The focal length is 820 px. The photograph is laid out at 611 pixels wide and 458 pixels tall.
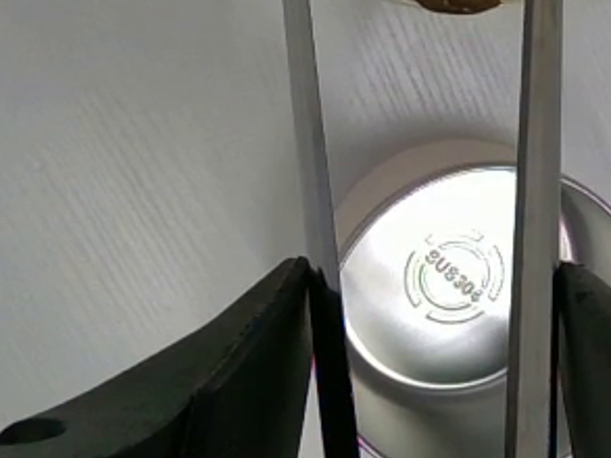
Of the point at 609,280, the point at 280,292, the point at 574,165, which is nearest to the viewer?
the point at 280,292

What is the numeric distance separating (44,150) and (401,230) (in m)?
0.13

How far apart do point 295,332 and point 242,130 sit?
190 millimetres

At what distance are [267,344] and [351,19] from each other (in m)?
0.21

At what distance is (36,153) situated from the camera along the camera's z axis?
311 millimetres

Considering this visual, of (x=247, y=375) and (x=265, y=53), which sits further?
(x=265, y=53)

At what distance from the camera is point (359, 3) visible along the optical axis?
29.9 cm

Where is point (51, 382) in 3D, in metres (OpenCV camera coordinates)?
(-0.095, 0.058, 0.334)

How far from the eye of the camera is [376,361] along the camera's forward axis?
0.33m

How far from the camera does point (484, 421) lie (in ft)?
1.05

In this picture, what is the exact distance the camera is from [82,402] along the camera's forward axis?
3.58 inches

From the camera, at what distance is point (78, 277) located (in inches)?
12.73

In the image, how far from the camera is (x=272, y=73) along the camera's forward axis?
305mm

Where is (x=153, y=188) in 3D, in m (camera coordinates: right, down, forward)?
(-0.055, -0.016, 0.315)

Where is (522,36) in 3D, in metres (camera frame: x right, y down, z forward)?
(0.076, -0.068, 0.277)

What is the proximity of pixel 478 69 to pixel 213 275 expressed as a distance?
0.425 ft

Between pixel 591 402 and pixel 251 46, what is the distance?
0.22 metres

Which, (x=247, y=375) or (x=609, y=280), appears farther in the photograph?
(x=609, y=280)

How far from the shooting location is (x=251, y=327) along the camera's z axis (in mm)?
111

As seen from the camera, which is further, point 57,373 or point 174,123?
point 57,373

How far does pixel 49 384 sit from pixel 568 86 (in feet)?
0.76

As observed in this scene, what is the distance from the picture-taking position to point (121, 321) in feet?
1.08

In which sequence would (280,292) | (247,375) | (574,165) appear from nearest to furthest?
(247,375) → (280,292) → (574,165)
